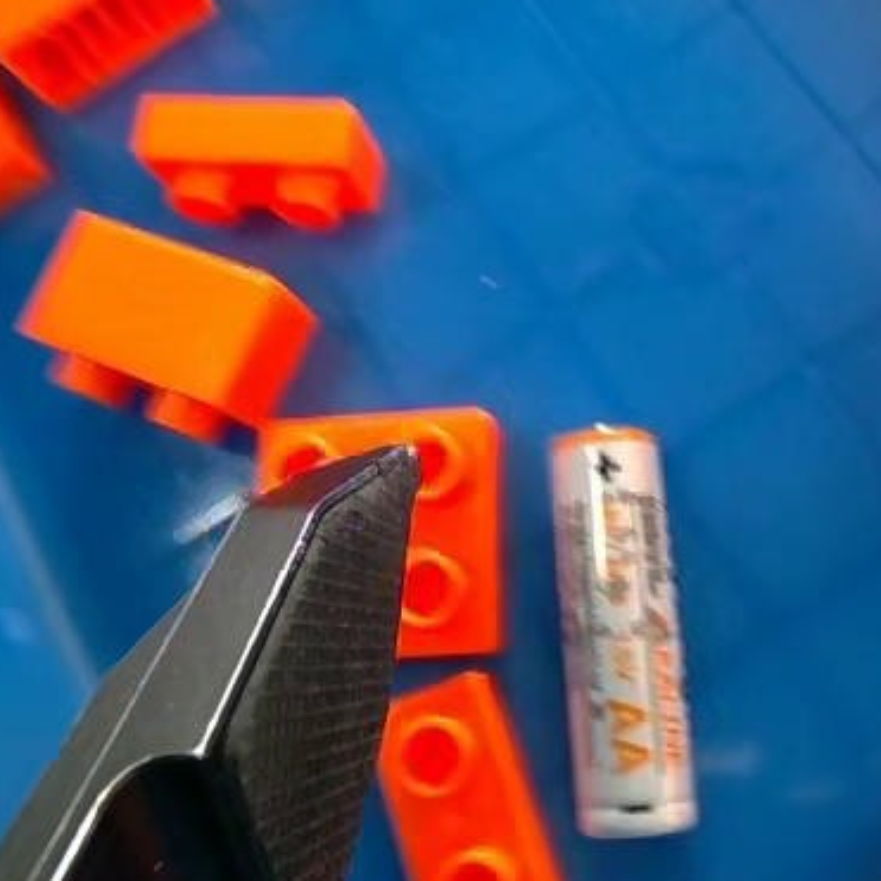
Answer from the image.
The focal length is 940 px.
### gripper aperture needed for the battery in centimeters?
roughly 1.5 cm

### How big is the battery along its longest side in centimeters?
roughly 5.1 cm

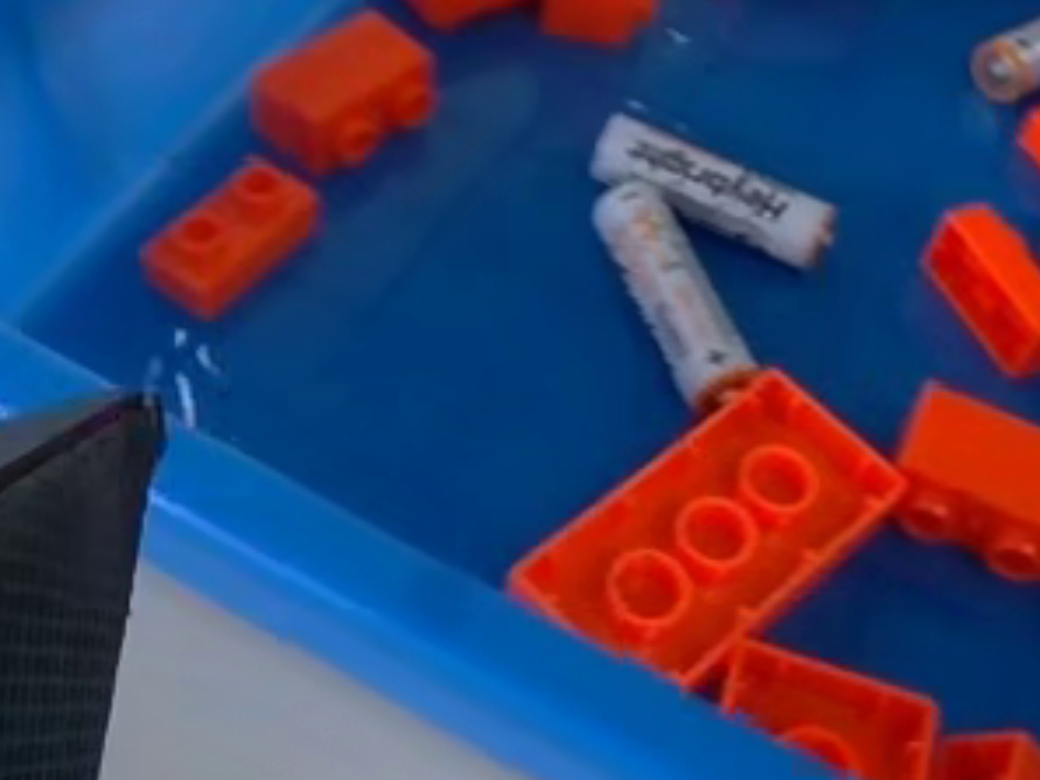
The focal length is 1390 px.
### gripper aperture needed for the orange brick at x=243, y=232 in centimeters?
roughly 1.7 cm

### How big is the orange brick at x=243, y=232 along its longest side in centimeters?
roughly 3.1 cm

